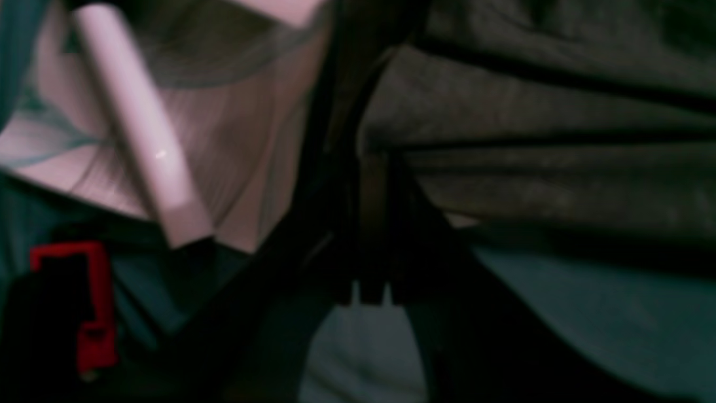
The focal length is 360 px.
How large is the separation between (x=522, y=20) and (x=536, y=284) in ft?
0.323

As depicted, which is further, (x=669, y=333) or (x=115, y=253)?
(x=115, y=253)

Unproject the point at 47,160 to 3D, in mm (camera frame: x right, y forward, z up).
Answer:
(-127, 150, 17)

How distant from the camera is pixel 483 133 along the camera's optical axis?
0.411 ft

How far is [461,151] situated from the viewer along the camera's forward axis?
0.126 meters

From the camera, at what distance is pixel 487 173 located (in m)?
0.128

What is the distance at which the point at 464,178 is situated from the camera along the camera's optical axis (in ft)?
0.423

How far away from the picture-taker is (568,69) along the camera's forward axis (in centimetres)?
12.2

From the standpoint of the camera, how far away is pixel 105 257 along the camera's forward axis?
15.9 centimetres

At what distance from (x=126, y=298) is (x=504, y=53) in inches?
7.25

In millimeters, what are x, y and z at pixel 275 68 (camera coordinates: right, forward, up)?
(-32, 140, 52)

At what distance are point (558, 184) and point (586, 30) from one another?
54 mm

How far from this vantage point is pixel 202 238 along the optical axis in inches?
5.80

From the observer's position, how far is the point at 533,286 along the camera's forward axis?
0.453 feet

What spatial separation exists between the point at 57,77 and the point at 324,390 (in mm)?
176

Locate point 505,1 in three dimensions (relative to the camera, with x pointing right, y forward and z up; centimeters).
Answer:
(5.0, 12.0, 6.8)

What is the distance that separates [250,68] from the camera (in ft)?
0.478

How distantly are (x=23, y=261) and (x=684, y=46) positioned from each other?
27.8cm

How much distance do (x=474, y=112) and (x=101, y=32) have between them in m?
0.146
